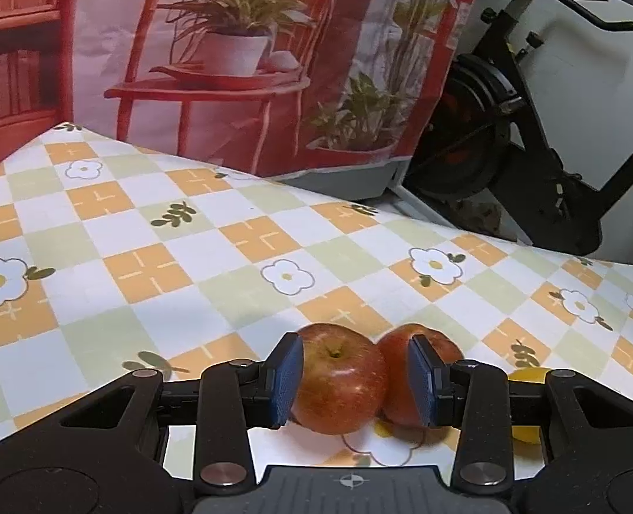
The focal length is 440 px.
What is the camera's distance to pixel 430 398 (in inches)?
4.17

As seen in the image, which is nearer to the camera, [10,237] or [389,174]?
[10,237]

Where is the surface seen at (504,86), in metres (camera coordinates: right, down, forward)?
(0.551, -0.504, 1.155)

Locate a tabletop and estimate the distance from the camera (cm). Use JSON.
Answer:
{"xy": [138, 219], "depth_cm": 36.9}

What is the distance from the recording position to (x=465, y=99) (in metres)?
1.254

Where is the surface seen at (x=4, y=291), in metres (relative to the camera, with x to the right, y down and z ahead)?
(-0.231, 0.027, 0.265)

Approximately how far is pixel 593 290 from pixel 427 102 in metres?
0.914

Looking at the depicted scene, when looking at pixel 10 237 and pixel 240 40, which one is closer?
pixel 10 237

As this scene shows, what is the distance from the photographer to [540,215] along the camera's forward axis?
1194mm

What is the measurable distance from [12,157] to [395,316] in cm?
43.3

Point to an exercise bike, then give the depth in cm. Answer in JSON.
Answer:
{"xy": [535, 127], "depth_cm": 113.0}

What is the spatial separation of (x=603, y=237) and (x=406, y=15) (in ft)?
3.266

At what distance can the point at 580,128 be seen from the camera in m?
1.242

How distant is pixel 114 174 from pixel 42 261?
0.145 metres

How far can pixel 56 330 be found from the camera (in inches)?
10.17

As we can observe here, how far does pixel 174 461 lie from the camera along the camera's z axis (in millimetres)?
216

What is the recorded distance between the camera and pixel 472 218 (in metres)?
1.465

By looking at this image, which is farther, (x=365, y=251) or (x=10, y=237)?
(x=365, y=251)

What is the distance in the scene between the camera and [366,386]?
8.98 inches
